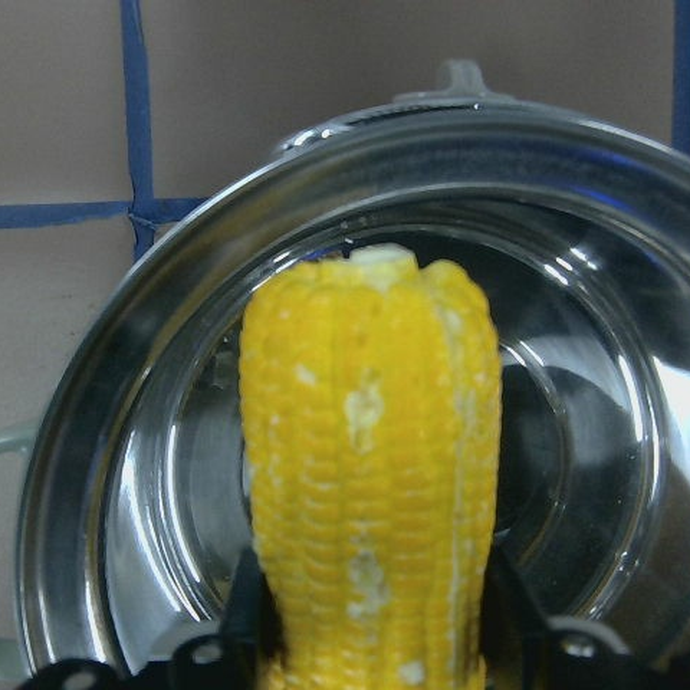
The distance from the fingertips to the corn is 5 cm.
